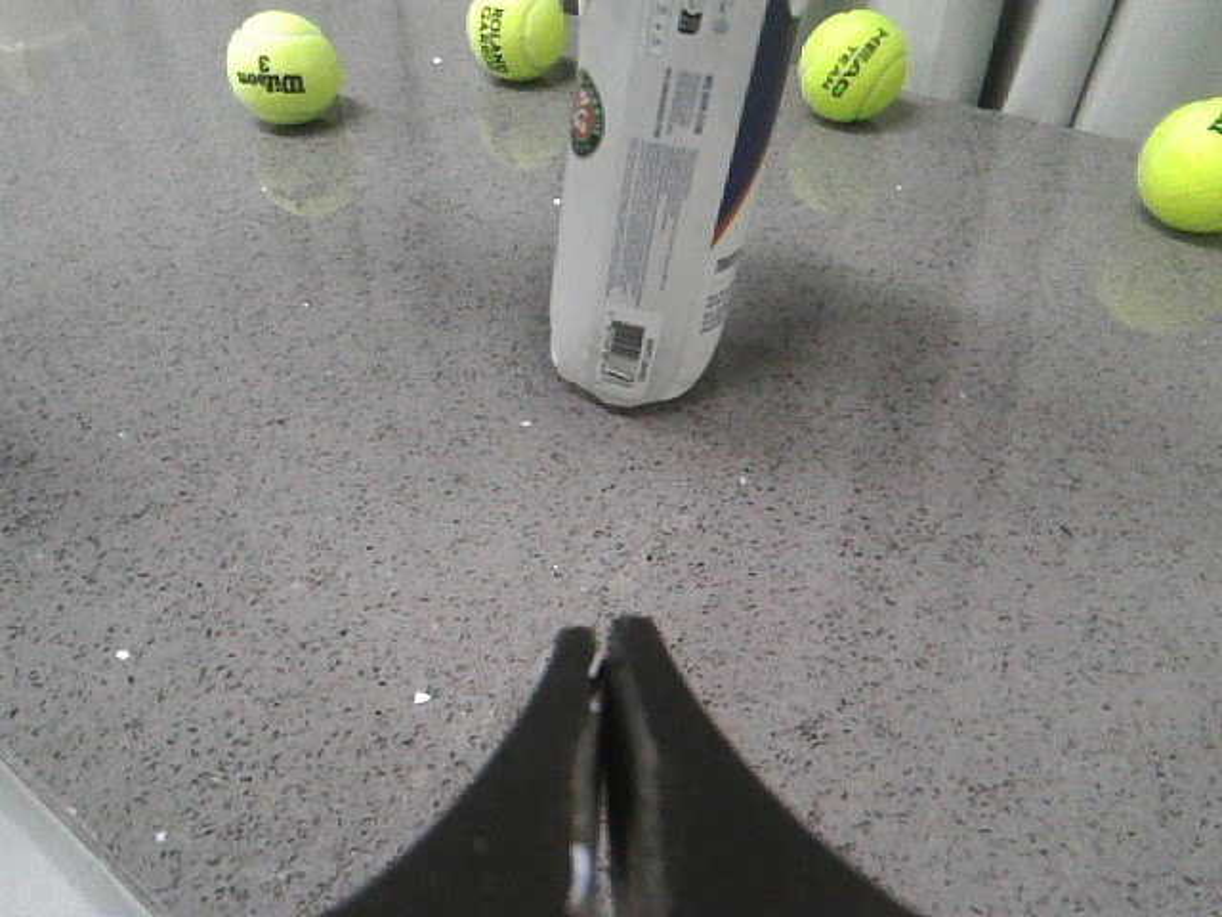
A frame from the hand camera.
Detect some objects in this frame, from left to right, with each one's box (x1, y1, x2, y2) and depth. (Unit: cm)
1. yellow tennis ball: [227, 11, 344, 124], 58.0 cm
2. white carton: [550, 0, 806, 407], 29.9 cm
3. yellow tennis ball: [798, 10, 907, 122], 57.4 cm
4. yellow tennis ball: [1136, 97, 1222, 233], 48.0 cm

